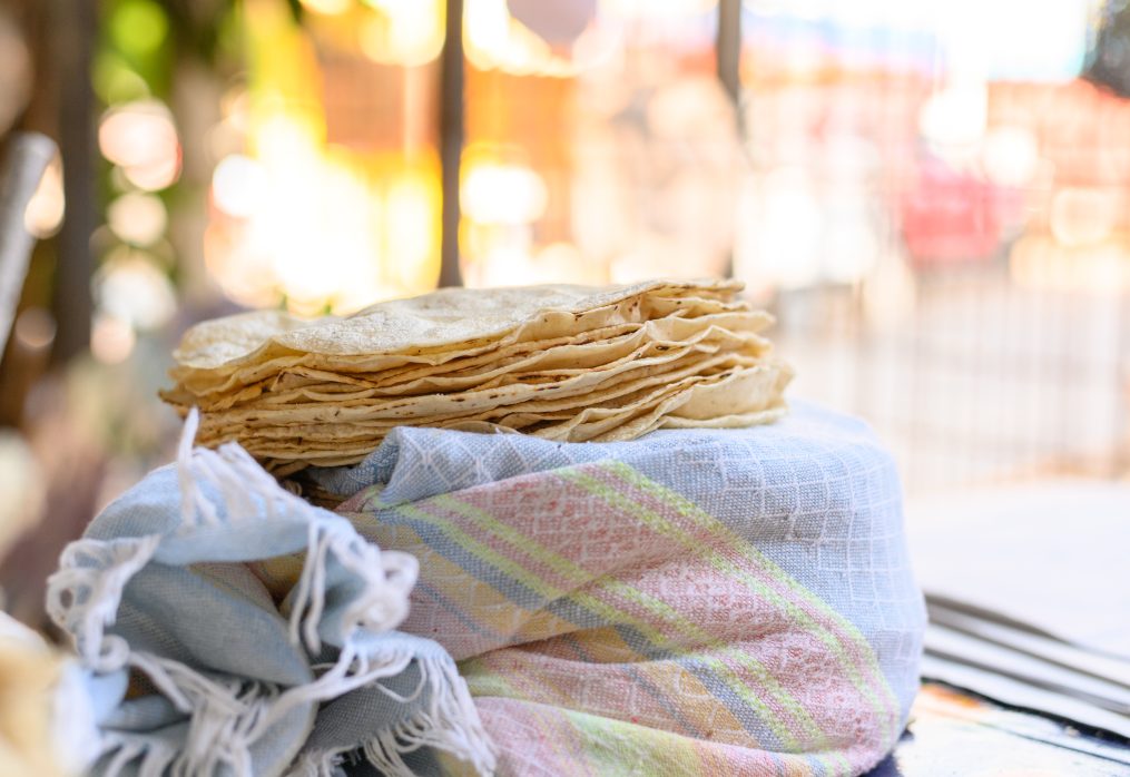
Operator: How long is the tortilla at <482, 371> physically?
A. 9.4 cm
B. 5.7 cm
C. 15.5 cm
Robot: C
